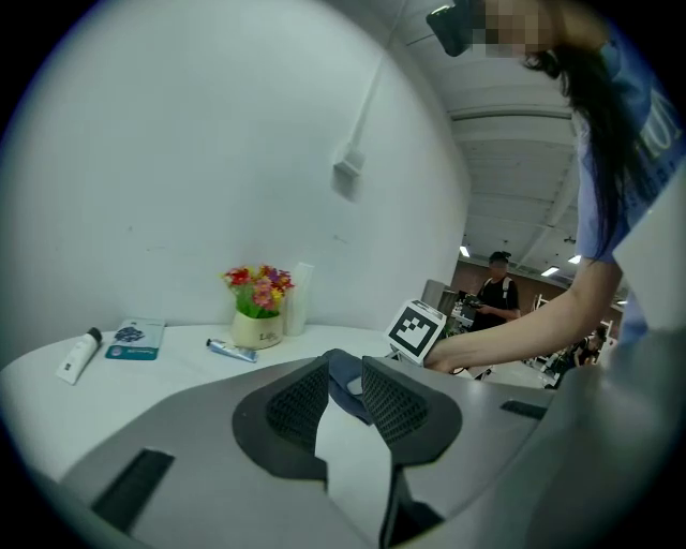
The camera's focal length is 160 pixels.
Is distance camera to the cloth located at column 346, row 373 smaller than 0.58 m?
Yes.
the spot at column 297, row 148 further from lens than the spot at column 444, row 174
No.
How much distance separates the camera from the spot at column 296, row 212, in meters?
~0.44 m.
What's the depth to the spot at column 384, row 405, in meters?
~0.08 m.
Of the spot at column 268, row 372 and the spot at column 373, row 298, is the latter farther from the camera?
Yes.
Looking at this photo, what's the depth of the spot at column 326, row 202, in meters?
~0.49 m.
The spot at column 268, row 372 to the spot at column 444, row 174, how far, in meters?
~1.53 m.
